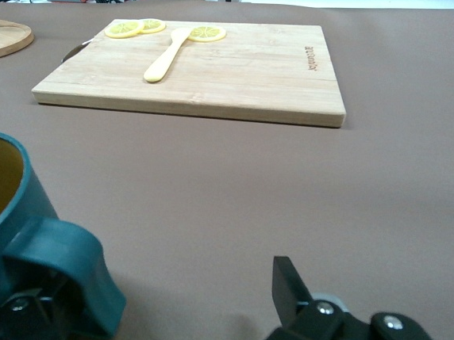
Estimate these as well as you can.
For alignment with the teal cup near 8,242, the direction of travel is left.
